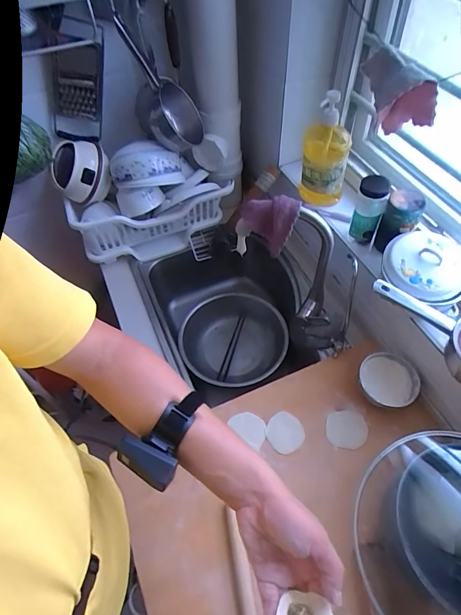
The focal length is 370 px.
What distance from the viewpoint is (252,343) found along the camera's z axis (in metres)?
1.145

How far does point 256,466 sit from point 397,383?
462 mm

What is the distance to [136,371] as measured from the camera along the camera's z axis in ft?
1.461

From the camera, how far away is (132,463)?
413 millimetres

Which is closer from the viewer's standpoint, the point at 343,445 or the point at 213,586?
the point at 213,586

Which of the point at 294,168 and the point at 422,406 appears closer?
the point at 422,406

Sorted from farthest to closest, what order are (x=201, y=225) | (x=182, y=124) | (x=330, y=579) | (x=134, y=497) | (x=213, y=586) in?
(x=201, y=225)
(x=182, y=124)
(x=134, y=497)
(x=213, y=586)
(x=330, y=579)

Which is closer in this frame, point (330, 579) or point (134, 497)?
point (330, 579)

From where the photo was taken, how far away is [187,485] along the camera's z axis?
0.703 m

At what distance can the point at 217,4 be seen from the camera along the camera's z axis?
2.909ft

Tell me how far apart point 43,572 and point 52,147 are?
94.5 centimetres

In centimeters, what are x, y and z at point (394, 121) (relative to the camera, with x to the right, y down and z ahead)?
(31.7, -35.9, 71.8)

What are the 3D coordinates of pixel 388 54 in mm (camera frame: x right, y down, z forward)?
(299, -480, 706)

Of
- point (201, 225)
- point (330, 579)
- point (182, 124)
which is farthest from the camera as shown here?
point (201, 225)

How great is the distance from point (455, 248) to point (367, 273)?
176 mm

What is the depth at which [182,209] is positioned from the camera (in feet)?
3.277

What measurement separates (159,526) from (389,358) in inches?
22.19

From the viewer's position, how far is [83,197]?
39.01 inches

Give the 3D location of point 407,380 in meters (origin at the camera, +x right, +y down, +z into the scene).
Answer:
(0.367, 0.150, 0.768)

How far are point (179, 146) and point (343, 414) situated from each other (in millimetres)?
739

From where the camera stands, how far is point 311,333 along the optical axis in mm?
911

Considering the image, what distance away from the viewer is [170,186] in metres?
0.969

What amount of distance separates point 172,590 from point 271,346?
651mm
